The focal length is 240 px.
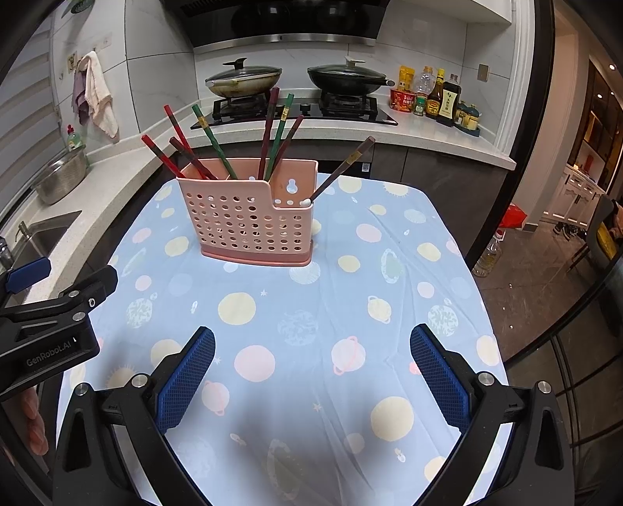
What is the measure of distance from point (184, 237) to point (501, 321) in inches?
61.63

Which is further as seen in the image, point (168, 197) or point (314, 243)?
point (168, 197)

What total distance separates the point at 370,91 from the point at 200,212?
853 mm

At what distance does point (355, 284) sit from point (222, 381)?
222 mm

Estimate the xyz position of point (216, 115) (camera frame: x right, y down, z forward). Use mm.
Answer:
(-379, -551, 805)

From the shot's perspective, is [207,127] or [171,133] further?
[171,133]

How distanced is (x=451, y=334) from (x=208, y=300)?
348 millimetres

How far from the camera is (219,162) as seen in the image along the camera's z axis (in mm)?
319

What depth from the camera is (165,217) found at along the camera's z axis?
1.479 feet

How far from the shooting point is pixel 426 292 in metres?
0.336

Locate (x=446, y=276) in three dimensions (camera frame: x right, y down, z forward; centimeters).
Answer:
(22.6, 3.7, 36.0)

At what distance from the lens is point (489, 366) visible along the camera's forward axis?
0.246 metres

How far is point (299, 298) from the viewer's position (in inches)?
12.86

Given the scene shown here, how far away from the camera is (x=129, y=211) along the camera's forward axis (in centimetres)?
48.2

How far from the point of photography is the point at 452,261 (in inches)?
15.08

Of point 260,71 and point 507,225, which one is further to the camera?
point 507,225

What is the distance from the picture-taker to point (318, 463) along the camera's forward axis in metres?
0.179
